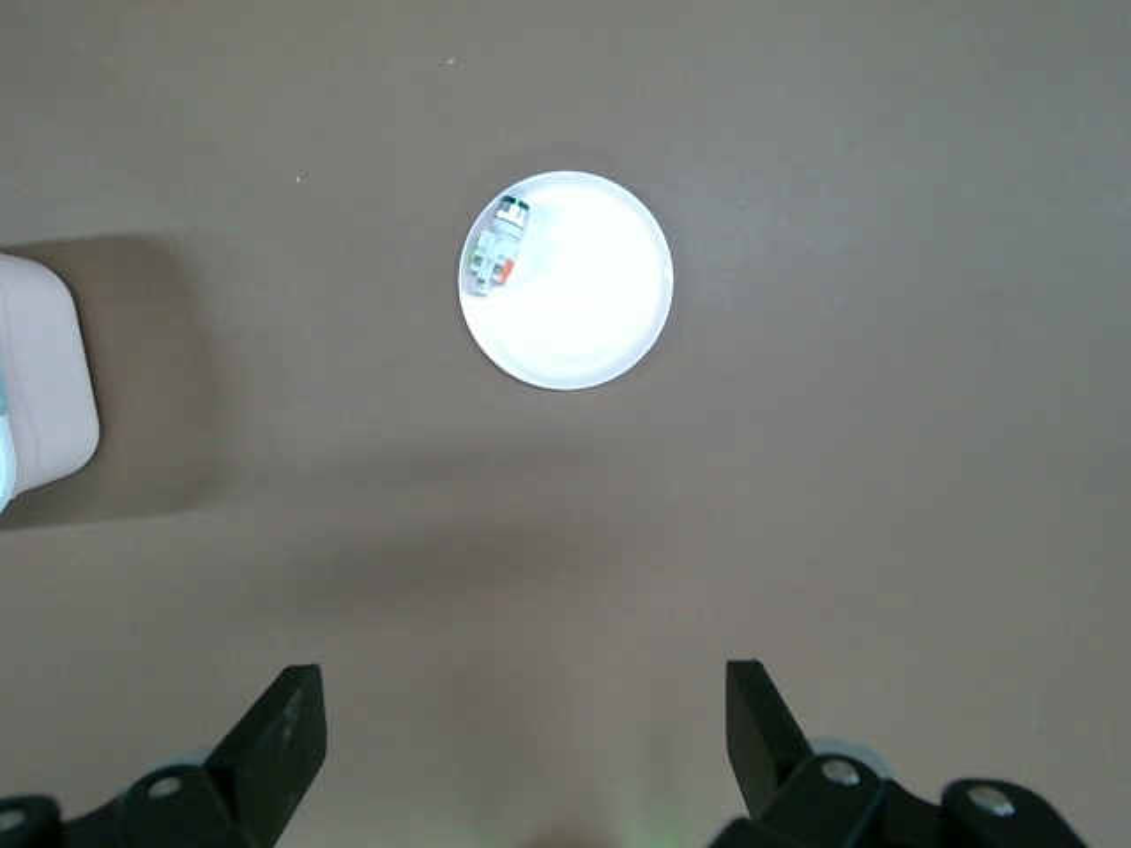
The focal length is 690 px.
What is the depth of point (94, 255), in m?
0.610
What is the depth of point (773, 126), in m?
0.579
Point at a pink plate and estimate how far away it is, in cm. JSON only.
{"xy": [591, 310], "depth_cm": 60.2}
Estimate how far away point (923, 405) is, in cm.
60.8
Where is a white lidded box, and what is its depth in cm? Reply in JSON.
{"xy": [34, 391], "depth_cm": 53.6}
